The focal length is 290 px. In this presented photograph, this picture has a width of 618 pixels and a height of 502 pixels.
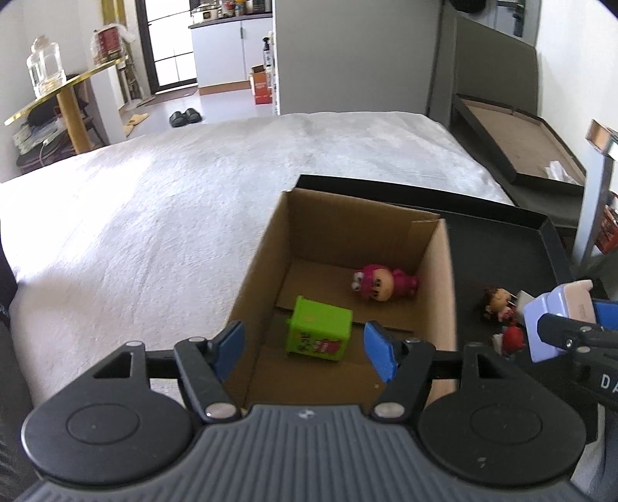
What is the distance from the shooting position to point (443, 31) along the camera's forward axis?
1.069 metres

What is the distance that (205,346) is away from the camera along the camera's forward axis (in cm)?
9.9

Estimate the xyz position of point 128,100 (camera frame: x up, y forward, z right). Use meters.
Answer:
(1.648, 2.264, -1.838)

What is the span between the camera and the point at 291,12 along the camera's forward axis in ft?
3.425

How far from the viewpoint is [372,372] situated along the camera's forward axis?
0.239 metres

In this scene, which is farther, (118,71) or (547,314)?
(118,71)

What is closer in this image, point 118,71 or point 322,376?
point 322,376

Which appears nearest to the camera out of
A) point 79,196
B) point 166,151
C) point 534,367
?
point 534,367

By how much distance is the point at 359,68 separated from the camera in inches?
51.44

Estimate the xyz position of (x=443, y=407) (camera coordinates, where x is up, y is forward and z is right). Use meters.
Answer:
(-0.036, 0.057, 0.034)

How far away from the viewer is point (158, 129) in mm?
1801

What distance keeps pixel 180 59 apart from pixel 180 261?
3079 millimetres

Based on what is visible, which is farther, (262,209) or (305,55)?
(305,55)

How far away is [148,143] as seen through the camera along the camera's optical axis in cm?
61.4

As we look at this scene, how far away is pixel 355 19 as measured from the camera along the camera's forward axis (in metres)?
1.084

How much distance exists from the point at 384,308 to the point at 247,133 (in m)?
0.513

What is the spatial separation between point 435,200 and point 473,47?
2.136 feet

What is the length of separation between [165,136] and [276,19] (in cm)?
101.3

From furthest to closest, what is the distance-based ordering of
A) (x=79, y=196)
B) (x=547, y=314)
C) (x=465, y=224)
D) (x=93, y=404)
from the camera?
1. (x=79, y=196)
2. (x=465, y=224)
3. (x=547, y=314)
4. (x=93, y=404)

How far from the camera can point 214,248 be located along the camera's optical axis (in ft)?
1.157

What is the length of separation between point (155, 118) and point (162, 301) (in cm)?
234.6

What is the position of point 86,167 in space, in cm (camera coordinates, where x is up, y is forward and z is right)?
(24.3, 57.5, -57.9)

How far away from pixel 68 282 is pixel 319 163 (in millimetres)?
465
